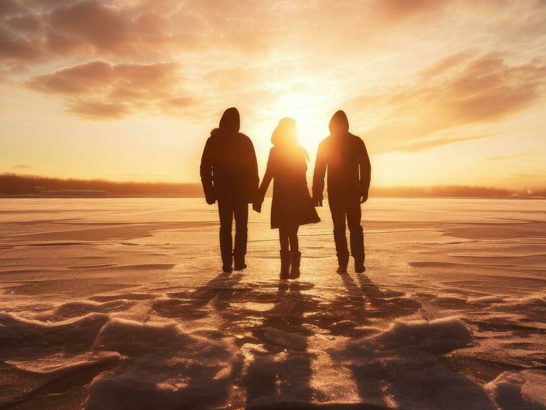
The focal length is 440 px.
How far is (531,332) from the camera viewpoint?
125 inches

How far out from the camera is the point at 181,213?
74.2ft

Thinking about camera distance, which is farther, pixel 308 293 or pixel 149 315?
pixel 308 293

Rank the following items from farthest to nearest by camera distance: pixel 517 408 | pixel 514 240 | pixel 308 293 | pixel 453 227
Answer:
pixel 453 227 → pixel 514 240 → pixel 308 293 → pixel 517 408

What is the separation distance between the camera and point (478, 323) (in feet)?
11.1

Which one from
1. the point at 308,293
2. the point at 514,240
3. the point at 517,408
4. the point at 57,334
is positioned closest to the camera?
the point at 517,408

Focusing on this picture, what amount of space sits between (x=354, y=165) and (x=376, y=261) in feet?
5.33

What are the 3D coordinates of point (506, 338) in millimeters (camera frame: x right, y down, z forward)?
(1645, 931, 3049)

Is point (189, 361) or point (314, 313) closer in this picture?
point (189, 361)

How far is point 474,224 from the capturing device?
14139 millimetres

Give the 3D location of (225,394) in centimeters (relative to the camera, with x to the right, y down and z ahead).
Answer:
(-23, 95, 229)

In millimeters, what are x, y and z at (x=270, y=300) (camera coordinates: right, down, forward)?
(-6, 895, 4192)

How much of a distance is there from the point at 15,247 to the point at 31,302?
4958 mm

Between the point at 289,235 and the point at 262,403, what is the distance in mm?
3285

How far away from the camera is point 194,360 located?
8.72 ft

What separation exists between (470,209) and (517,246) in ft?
65.4

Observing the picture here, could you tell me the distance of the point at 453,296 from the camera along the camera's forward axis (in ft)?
13.9

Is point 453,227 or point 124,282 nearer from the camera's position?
point 124,282

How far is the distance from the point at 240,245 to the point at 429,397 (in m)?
3.84

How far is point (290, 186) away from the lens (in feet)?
18.4

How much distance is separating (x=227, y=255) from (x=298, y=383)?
11.4 ft

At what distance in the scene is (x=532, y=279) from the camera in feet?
16.5

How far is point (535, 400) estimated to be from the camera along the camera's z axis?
2.15m
